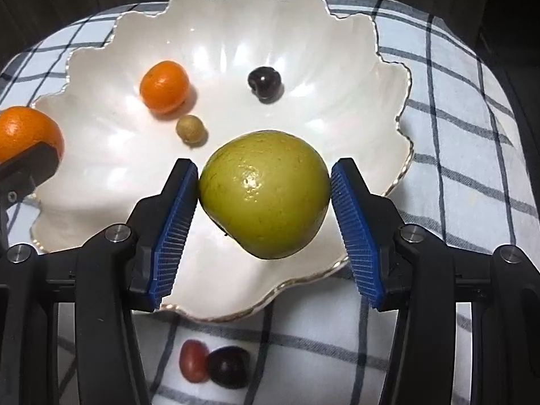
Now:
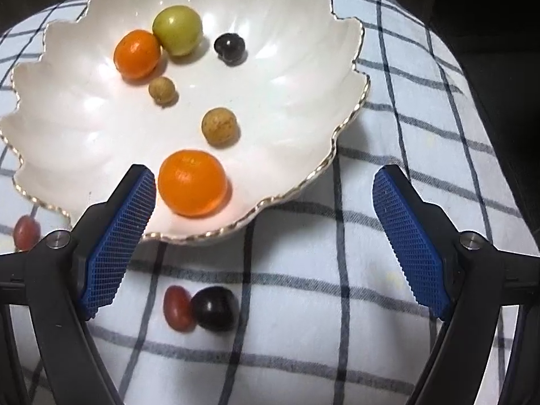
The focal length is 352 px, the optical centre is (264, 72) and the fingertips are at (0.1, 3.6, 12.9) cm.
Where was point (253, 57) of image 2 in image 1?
[289, 94]
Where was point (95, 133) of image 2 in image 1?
[120, 169]
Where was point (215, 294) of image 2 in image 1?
[231, 355]
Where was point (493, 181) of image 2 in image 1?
[531, 244]
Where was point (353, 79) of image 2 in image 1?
[394, 143]
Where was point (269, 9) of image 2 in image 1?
[308, 42]
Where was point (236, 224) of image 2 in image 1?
[253, 309]
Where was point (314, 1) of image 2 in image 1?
[357, 36]
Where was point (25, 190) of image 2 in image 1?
[36, 238]
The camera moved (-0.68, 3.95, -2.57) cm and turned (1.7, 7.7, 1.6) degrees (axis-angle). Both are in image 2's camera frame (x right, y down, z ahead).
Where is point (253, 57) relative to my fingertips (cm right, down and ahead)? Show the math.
Same point in image 1: (289, 94)
Lens distortion: small
With the camera's turn undone = (289, 94) rotated by (-1.7, -7.7, -1.6) degrees = (242, 104)
Disparity in y = 104 - 57 = 47 px
Pixels from centre = 104 - 72 = 32 px
Depth = (focal length × move down - pixels from centre × move ahead) / disparity = (352 × 3.95 - 32 × (-2.57)) / 47 = (1390.4 - (-82.24)) / 47 = 1472.64 / 47 = 31.3 cm
Right of the camera = (x - centre x) × depth / focal length = (253 - 264) × 31.3 / 352 = -1.0 cm
Down from the camera = (y - centre y) × depth / focal length = (57 - 72) × 31.3 / 352 = -1.3 cm
Offset = (right, down, depth) - fingertips = (-1.0, -1.3, 31.3) - (0.1, 3.6, 12.9) = (-1.1, -4.9, 18.4) cm
Between the fingers? no
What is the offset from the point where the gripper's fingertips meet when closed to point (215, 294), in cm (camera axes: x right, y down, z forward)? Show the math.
Same point in image 1: (231, 355)
Lens distortion: too large to triangulate
Depth ≈ 16.4 cm
Right of the camera ≈ -2.7 cm
Down from the camera ≈ 12.2 cm
Offset = (right, down, depth) - fingertips = (-2.7, 12.2, 16.4) - (0.1, 3.6, 12.9) = (-2.8, 8.6, 3.5) cm
Between the fingers? no
